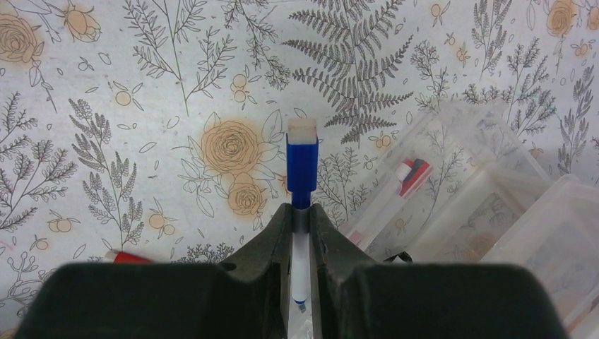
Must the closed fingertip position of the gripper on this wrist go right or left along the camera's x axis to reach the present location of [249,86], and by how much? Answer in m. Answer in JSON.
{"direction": "left", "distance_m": 0.037}

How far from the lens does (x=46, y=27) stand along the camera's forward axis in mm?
181

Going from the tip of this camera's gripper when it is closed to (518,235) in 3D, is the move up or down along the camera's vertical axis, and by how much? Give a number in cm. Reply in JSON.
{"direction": "down", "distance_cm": 2.6}

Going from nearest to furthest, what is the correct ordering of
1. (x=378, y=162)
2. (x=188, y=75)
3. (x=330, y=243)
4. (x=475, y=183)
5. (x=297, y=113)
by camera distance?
(x=330, y=243) < (x=188, y=75) < (x=297, y=113) < (x=378, y=162) < (x=475, y=183)

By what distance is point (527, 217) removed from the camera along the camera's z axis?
212 millimetres

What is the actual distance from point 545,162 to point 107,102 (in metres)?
0.384

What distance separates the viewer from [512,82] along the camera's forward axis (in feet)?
0.877

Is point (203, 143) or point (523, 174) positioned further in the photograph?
point (523, 174)

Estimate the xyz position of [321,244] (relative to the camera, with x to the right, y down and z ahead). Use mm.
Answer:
(6, 21, 92)

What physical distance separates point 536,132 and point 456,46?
0.124 metres

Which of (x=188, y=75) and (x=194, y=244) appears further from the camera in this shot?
(x=194, y=244)

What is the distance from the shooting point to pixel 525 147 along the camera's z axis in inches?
11.39

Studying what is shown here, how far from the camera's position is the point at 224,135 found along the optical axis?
0.727ft

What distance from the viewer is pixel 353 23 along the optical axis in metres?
0.223

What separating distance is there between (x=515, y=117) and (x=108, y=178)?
341 millimetres

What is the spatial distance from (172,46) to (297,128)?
0.130 meters

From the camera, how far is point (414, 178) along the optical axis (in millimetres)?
244

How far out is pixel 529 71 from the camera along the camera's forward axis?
268 millimetres

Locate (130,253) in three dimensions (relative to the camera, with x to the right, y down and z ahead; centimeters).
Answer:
(-12.9, 6.0, 22.7)

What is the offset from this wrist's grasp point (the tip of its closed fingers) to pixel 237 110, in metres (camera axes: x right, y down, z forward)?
(-0.046, -0.063, 0.070)

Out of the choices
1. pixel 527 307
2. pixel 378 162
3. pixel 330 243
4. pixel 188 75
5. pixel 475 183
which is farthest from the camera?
pixel 475 183

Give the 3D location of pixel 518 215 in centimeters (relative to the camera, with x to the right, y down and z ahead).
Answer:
(21.9, 4.3, 30.7)

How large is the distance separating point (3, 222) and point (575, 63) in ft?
1.560

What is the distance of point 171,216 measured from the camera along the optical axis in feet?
0.747

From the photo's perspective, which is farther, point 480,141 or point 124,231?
point 480,141

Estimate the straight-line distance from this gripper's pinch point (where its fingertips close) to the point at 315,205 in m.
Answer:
0.015

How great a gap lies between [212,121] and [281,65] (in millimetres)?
63
